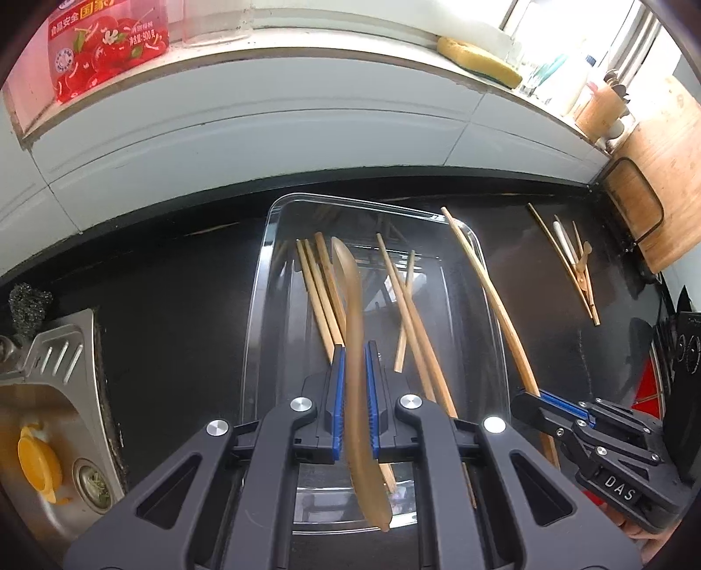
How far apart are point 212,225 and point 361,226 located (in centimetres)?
15.2

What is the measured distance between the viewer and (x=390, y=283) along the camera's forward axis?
10.12 inches

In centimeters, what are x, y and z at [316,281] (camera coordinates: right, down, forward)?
(-3.0, -0.4, 23.6)

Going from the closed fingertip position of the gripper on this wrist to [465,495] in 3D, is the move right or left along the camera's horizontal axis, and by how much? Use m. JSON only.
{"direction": "right", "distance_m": 0.025}

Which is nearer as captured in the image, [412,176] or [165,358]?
[165,358]

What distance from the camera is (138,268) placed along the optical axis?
0.673ft

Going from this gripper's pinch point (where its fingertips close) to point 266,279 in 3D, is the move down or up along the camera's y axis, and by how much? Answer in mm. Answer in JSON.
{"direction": "up", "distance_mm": 40}

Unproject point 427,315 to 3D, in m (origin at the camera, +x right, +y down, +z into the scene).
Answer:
(0.075, 0.029, 0.253)

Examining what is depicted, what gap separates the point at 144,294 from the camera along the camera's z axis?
19.8 cm

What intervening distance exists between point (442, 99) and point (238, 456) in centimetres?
30.9

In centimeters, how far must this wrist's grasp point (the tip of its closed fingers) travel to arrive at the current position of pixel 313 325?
9.7

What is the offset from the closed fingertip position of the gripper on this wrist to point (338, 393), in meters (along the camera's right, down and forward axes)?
(-0.004, 0.001, -0.046)

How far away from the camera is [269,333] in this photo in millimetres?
188

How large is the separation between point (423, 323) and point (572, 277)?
344 millimetres

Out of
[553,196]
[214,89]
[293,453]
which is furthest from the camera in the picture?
[553,196]

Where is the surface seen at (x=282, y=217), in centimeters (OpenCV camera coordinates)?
(-5.8, -5.9, 22.3)

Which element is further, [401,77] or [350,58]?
[401,77]

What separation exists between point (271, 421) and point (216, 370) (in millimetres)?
151

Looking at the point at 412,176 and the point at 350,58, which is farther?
the point at 412,176

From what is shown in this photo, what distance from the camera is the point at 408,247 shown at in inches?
11.08

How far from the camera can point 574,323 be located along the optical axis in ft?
1.017

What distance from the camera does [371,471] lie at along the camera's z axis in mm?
84

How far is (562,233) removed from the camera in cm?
39.2

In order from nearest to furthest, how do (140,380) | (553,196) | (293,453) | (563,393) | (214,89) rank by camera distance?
(293,453), (214,89), (140,380), (563,393), (553,196)

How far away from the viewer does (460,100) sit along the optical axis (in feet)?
0.716

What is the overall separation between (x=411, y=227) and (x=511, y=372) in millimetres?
194

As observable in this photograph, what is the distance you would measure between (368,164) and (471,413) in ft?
0.912
